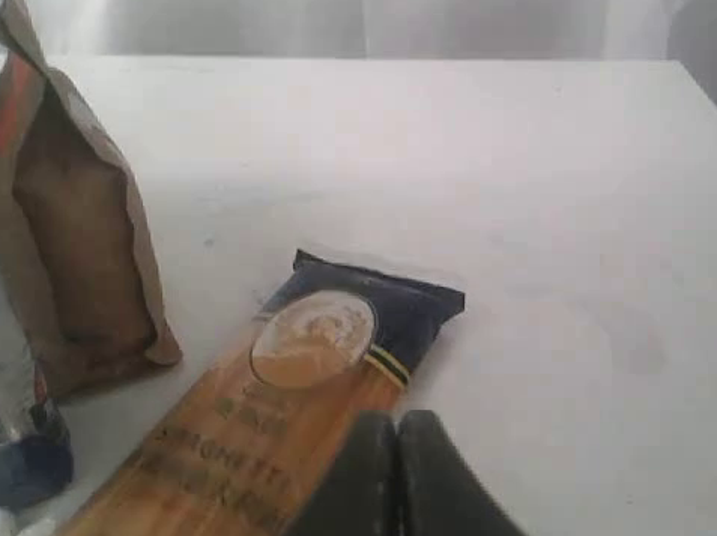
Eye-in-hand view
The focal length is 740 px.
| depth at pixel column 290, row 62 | 0.718 m. |
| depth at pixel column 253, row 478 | 0.290 m. |
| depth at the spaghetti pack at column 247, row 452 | 0.299 m. |
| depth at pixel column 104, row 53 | 0.810 m. |
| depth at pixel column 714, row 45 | 0.755 m. |
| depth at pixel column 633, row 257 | 0.447 m. |
